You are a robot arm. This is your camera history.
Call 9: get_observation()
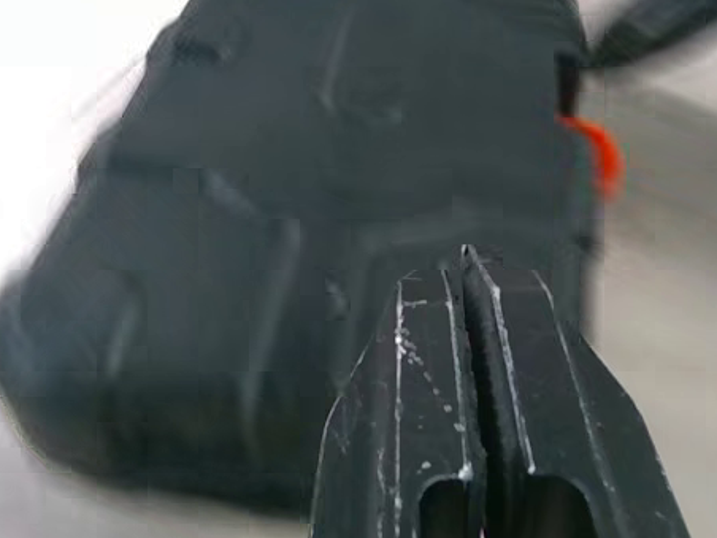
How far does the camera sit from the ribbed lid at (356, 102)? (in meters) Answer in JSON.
{"answer_m": 0.169}
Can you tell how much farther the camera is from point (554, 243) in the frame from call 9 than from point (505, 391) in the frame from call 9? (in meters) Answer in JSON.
{"answer_m": 0.080}
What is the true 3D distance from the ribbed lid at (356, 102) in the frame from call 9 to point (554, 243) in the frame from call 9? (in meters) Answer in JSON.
{"answer_m": 0.066}
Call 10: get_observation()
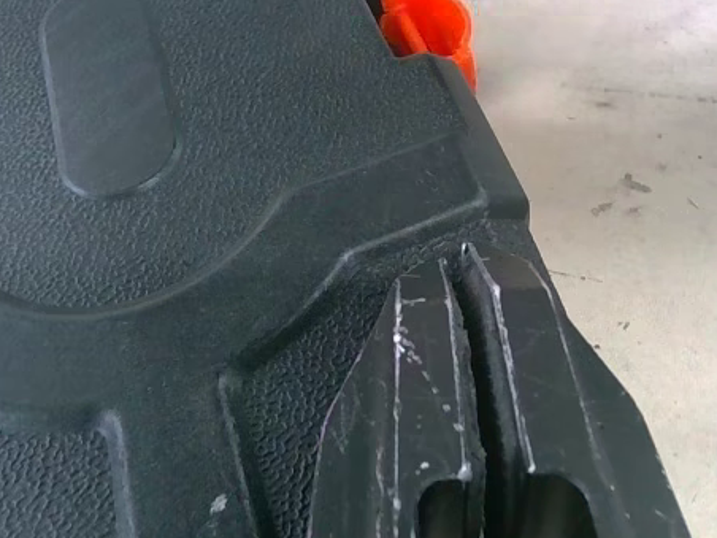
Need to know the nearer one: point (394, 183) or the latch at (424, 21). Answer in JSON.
{"answer": "point (394, 183)"}
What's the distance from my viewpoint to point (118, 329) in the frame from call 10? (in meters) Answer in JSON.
{"answer_m": 0.098}
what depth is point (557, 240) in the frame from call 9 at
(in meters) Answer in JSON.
{"answer_m": 0.142}
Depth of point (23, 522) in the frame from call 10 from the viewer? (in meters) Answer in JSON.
{"answer_m": 0.087}
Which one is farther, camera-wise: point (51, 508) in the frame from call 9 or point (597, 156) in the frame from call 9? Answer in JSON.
{"answer": "point (597, 156) in the frame from call 9"}
